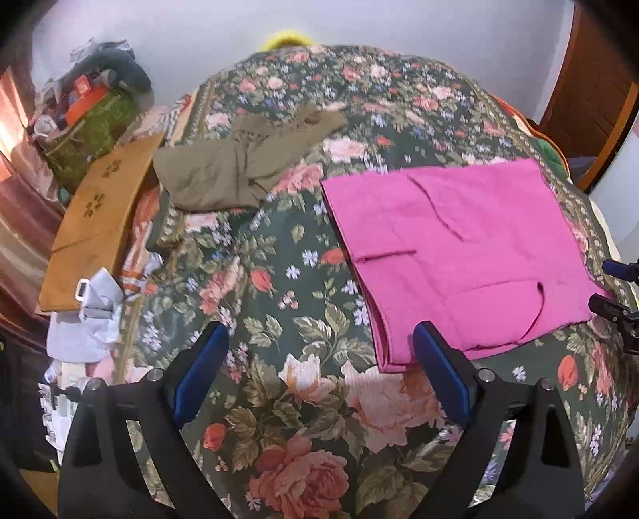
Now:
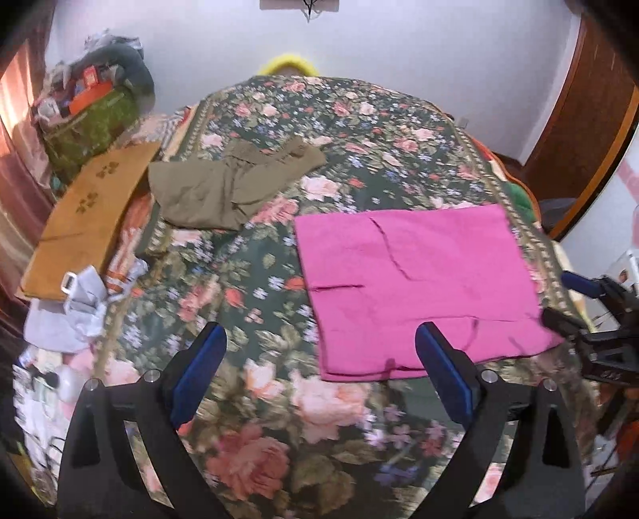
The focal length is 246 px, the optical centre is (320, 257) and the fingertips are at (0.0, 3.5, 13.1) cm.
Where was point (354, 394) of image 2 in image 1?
[423, 385]
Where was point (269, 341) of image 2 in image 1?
[311, 329]
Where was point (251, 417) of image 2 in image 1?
[296, 427]
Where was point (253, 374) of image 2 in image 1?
[294, 372]
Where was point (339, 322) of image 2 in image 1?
[395, 297]
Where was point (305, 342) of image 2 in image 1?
[355, 326]
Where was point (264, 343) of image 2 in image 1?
[305, 332]
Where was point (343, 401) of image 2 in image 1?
[410, 396]
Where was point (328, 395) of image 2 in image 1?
[391, 391]
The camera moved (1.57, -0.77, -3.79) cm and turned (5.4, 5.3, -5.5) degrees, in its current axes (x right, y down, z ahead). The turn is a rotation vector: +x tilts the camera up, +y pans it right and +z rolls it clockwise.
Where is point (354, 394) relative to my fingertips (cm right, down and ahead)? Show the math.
Match in image 1: (423, 385)
Lens distortion: too large to triangulate
Depth by eye ≈ 15.1 cm
Right of the camera ≈ 2.4 cm
Down from the camera ≈ 9.5 cm
Offset = (right, down, depth) - fingertips = (2.4, 9.5, 15.1) - (0.0, 3.5, 13.1) = (2.4, 6.0, 2.0) cm
If I closed now, would that point be between the fingertips? no
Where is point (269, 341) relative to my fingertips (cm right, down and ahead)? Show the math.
Match in image 1: (311, 329)
Lens distortion: too large to triangulate
Depth by eye ≈ 19.5 cm
Right of the camera ≈ -4.3 cm
Down from the camera ≈ 7.0 cm
Offset = (right, down, depth) - fingertips = (-4.3, 7.0, 19.5) - (0.0, 3.5, 13.1) = (-4.3, 3.5, 6.4) cm
If I closed now, would that point be between the fingertips? no
